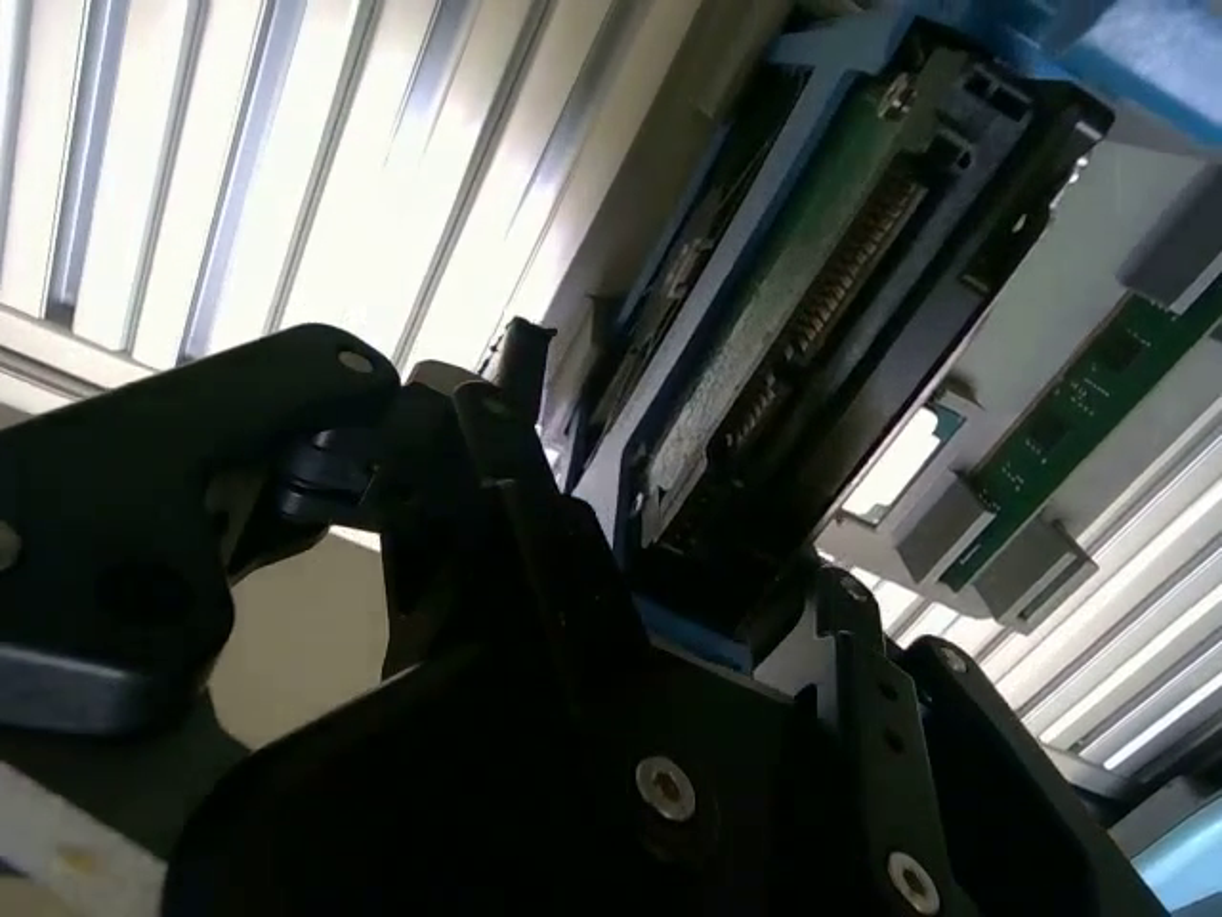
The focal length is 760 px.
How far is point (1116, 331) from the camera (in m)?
0.221
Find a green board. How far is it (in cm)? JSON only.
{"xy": [1142, 339], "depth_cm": 21.3}
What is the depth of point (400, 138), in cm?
21.2
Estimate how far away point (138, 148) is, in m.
0.215
